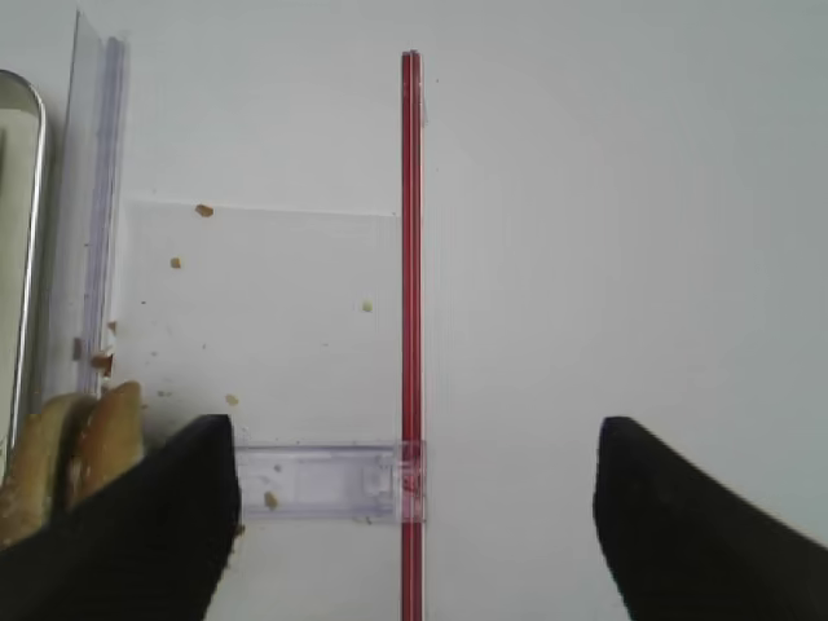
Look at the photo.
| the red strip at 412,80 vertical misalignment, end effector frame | Up by 5 cm. |
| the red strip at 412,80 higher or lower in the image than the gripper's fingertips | Higher. |
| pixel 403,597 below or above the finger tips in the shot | Below. |
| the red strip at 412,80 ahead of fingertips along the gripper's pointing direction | 28 cm. |
